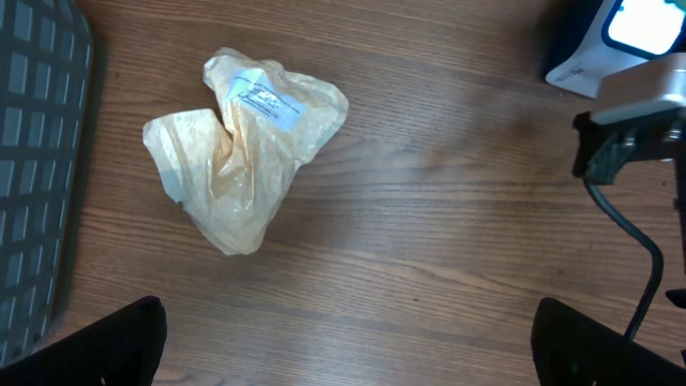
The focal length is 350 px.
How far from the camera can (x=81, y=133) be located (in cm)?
33.8

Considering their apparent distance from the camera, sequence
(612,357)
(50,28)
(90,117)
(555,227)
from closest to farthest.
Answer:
(612,357) < (50,28) < (90,117) < (555,227)

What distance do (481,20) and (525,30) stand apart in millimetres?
50

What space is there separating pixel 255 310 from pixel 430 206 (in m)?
0.221

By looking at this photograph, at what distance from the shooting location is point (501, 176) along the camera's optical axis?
0.381 meters

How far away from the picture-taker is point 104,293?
367mm

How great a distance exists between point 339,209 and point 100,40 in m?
0.298

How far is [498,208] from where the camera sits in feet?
1.259

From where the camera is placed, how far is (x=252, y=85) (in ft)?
1.005

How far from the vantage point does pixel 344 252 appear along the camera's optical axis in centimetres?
37.8

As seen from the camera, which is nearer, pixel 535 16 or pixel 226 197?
pixel 226 197

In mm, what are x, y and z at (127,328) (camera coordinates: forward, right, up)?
(78, -49, -30)

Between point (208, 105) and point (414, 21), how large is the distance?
232 mm

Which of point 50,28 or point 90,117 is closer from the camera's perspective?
point 50,28

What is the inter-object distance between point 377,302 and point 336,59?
0.265 metres

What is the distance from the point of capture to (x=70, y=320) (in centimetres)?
36.8

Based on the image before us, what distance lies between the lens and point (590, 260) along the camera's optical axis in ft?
1.293

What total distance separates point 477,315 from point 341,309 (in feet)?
0.506

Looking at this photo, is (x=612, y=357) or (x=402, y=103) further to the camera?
(x=402, y=103)

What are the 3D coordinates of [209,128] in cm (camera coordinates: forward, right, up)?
(29.3, -11.4, 5.6)

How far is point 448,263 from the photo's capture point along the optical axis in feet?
1.263

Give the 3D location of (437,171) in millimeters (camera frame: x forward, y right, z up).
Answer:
(377, 100, 25)

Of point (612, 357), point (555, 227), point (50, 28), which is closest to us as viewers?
point (612, 357)
